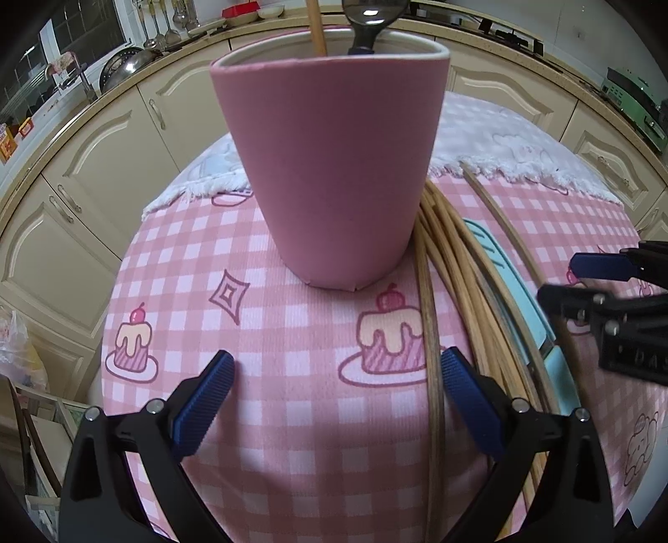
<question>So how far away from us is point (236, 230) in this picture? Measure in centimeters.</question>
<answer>It's about 15.8 cm away.</answer>
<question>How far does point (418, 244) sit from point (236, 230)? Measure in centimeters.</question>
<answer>Around 11.4 cm.</answer>
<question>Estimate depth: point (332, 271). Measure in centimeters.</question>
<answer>12.1 cm or so.</answer>
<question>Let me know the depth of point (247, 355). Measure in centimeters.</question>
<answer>12.0 cm, roughly.</answer>
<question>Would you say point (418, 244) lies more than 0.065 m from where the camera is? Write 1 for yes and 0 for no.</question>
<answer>1</answer>
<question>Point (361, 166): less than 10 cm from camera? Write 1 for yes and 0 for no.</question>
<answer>1</answer>
